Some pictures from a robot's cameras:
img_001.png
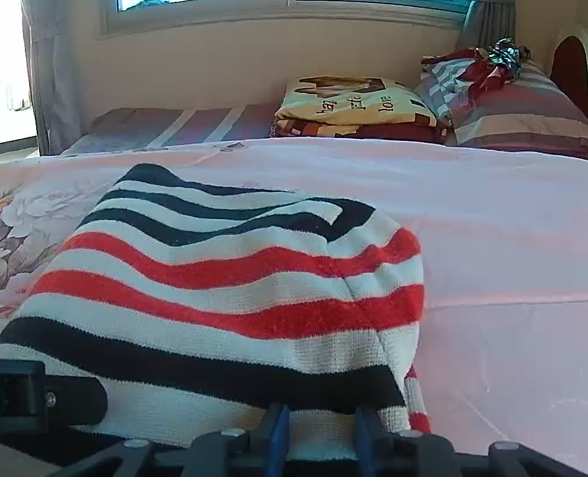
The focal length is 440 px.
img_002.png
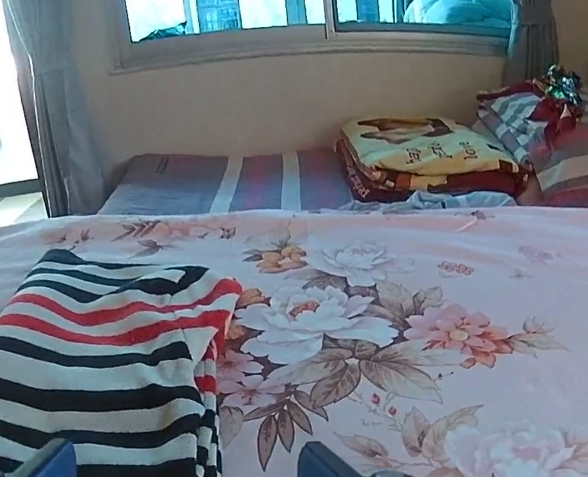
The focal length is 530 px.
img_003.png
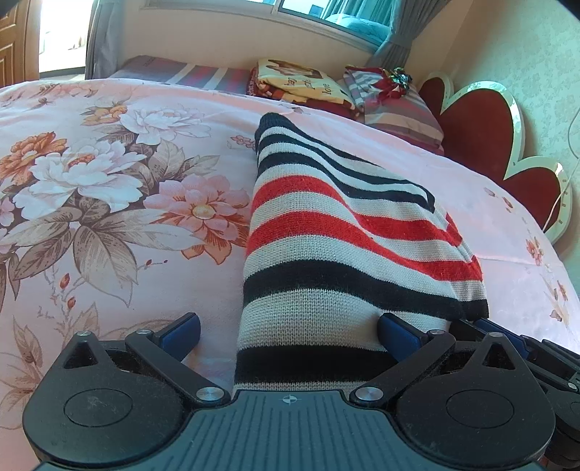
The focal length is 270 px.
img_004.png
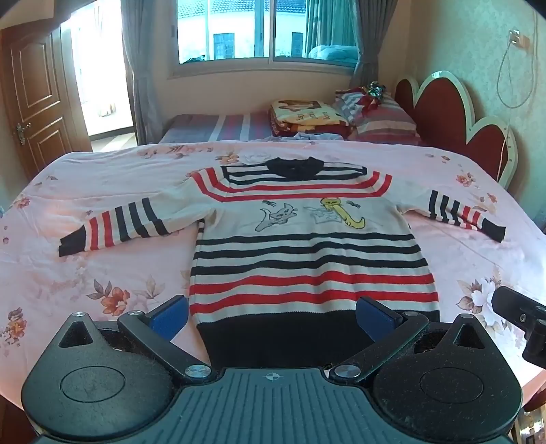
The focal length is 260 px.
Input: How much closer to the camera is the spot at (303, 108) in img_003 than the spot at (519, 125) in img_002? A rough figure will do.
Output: 1179 millimetres
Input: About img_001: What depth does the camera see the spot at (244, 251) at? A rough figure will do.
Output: 226 millimetres
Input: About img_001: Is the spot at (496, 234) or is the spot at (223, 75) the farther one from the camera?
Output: the spot at (223, 75)
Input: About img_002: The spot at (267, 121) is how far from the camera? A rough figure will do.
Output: 2022 millimetres
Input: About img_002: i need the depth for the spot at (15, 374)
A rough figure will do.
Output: 368 millimetres
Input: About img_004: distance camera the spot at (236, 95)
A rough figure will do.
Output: 1874 millimetres
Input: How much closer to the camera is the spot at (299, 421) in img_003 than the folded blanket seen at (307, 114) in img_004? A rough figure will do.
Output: 1493 millimetres
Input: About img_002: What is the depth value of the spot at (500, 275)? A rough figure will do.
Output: 546 millimetres
